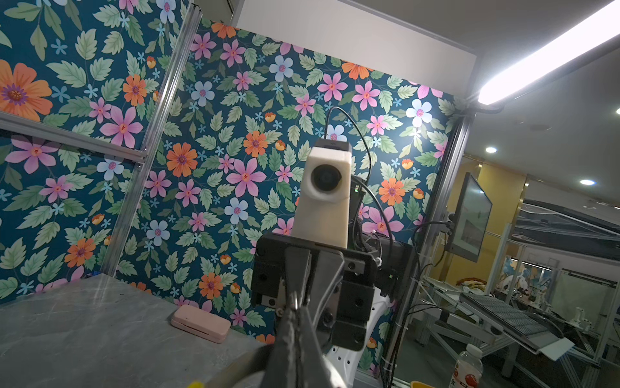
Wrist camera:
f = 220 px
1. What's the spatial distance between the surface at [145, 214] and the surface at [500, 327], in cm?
108
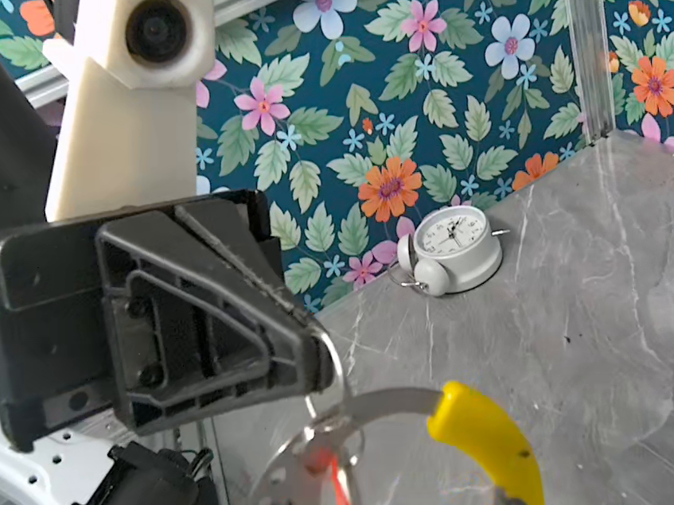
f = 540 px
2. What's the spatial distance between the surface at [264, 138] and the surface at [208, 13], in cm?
56
